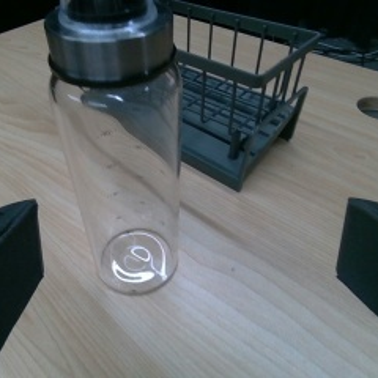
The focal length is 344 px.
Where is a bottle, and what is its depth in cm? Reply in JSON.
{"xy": [117, 158], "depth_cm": 14.7}
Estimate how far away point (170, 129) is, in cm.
15.1
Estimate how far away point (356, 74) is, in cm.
42.5
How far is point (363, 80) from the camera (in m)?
0.41
